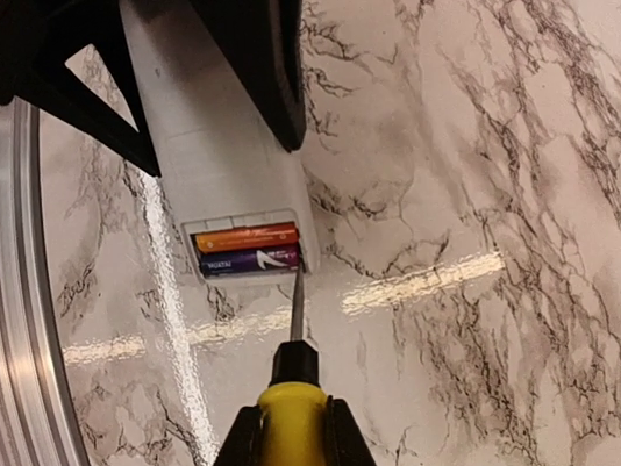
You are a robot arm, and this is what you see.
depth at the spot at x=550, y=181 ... 8.9 inches
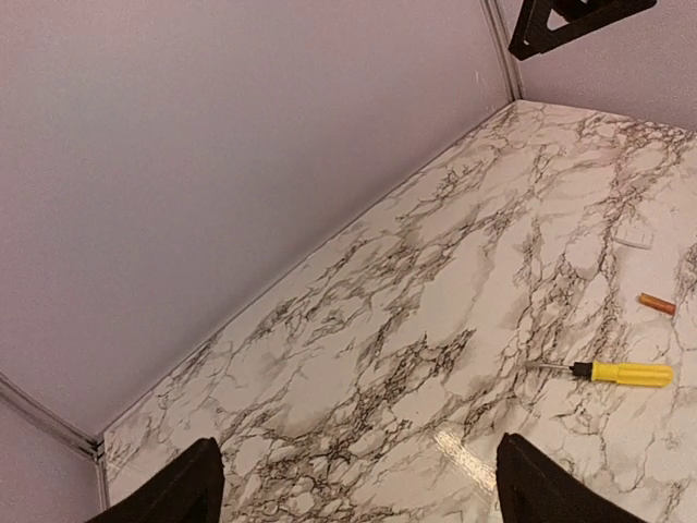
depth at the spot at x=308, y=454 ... 14.0 inches
